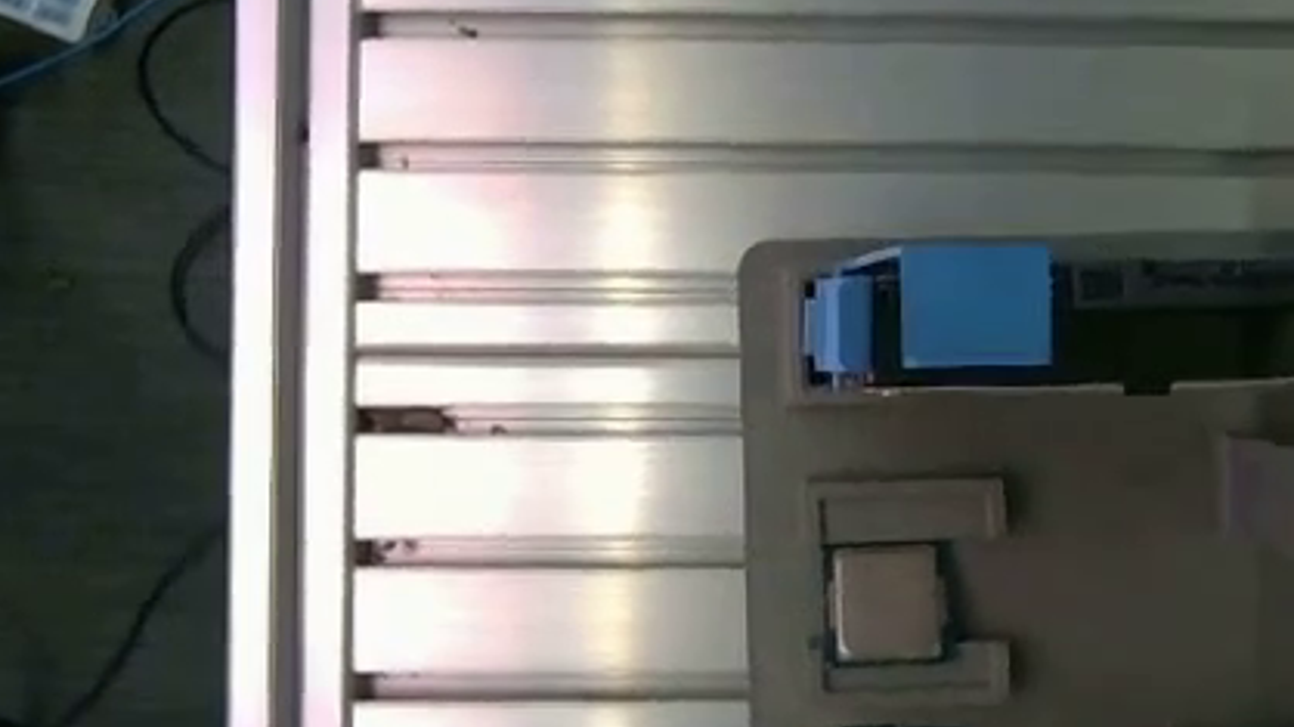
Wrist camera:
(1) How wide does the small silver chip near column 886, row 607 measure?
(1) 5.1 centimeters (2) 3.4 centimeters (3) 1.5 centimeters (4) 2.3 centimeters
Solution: (2) 3.4 centimeters
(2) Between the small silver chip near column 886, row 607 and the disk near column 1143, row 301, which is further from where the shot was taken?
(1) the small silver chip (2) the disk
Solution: (1) the small silver chip
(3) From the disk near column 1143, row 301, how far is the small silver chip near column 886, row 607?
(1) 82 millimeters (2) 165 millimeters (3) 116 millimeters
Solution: (2) 165 millimeters
